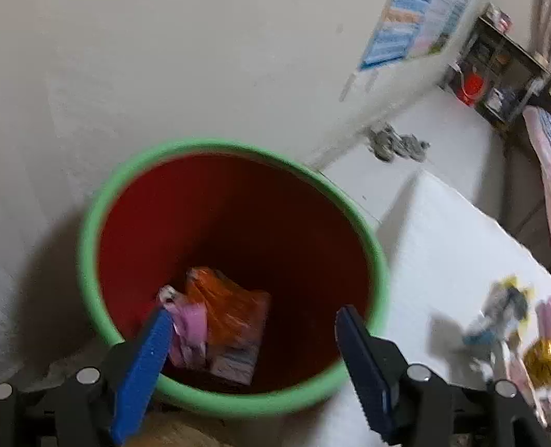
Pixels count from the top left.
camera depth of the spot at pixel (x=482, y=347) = 24.8 cm
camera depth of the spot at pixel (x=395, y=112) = 148.2 cm
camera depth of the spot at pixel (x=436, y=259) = 33.4 cm
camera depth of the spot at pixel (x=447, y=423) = 5.6 cm
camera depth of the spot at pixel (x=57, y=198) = 30.2 cm
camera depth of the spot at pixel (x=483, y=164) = 158.3 cm
